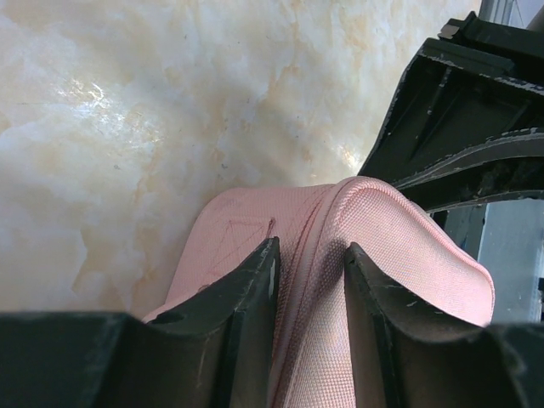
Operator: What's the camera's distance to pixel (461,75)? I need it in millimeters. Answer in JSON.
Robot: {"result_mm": 161}
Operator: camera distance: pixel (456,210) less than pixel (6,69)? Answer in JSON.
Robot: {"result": false}
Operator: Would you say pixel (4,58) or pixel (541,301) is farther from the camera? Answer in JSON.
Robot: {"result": "pixel (541,301)"}
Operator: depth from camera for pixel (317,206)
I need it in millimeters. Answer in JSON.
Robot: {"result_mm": 148}
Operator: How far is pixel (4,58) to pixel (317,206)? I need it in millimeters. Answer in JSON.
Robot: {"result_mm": 137}
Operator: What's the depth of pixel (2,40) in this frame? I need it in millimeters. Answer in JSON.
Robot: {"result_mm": 155}
